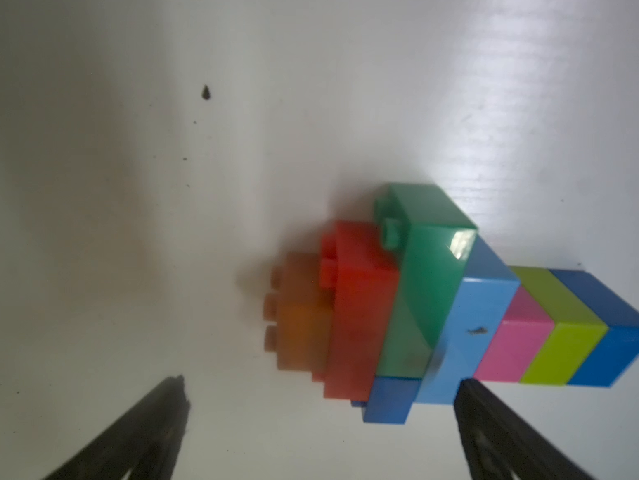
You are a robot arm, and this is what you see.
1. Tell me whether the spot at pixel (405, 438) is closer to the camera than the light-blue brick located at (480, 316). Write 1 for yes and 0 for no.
0
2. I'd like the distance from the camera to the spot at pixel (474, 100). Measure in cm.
8.5 cm
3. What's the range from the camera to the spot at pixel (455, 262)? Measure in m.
0.079 m
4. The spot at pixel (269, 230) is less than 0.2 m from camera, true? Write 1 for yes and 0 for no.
1
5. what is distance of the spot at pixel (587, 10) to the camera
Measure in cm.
7.4 cm
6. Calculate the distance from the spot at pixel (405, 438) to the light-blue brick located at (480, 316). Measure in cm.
14.4 cm
